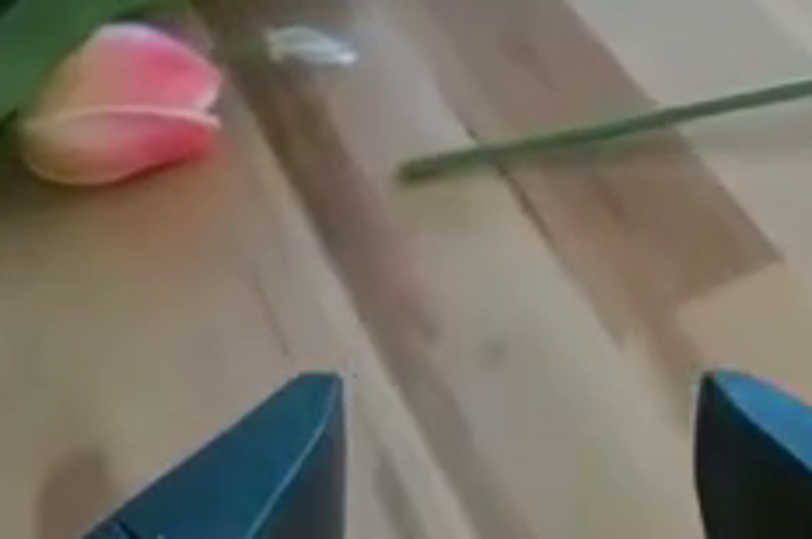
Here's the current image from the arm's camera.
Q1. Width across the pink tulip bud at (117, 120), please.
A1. around 4.0 cm

